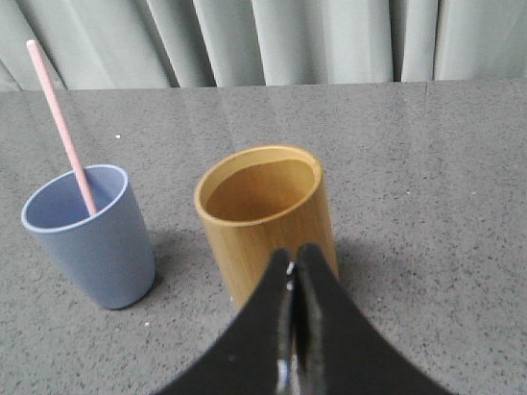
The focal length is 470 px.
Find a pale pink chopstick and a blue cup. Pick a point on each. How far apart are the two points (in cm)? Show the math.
Pale pink chopstick: pixel (34, 48), depth ~ 36.3 cm
Blue cup: pixel (102, 250), depth ~ 34.7 cm
Gap in the image plane ~ 16.1 cm
Depth gap = 36.3 - 34.7 = 1.6 cm
Distance = sqrt(gap in the image plane**2 + depth gap**2) = sqrt(16.1**2 + 1.6**2) = 16.2 cm
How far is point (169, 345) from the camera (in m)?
0.36
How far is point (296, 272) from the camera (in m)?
0.10
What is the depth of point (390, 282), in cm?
37.7
